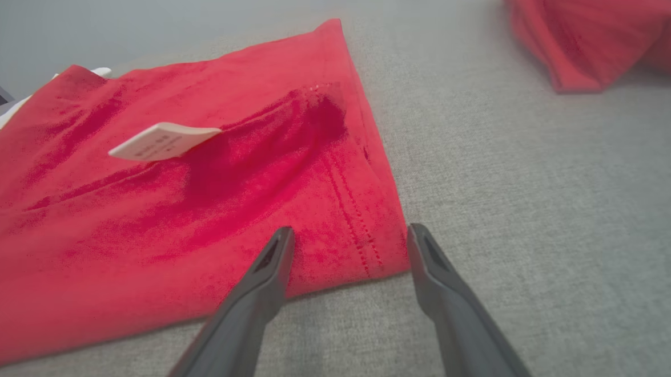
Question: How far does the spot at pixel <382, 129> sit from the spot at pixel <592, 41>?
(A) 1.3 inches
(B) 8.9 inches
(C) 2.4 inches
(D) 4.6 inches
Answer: D

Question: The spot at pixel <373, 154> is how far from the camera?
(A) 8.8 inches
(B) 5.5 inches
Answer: B

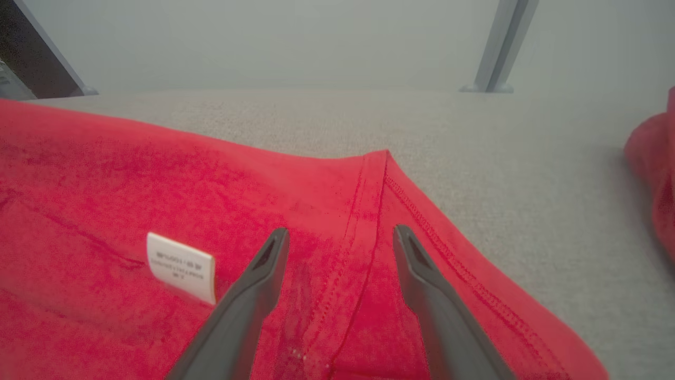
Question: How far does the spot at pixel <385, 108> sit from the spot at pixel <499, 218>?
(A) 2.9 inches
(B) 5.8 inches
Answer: B

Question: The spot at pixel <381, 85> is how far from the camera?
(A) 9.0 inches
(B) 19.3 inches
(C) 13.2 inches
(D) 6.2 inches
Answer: B

